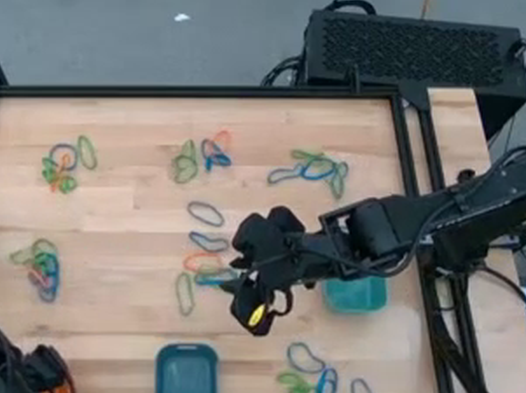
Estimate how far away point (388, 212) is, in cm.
63.0
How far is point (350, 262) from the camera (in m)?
0.627
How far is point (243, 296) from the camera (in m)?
0.703
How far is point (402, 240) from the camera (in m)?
0.616
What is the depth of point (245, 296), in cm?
70.3
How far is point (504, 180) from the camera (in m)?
0.627
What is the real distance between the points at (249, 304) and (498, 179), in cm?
32.4
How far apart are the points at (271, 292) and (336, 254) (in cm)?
14.2
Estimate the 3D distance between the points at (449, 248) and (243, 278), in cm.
37.4
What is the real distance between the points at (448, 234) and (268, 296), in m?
0.358
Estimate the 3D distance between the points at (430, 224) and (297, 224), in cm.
21.2
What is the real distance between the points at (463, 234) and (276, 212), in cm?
31.9
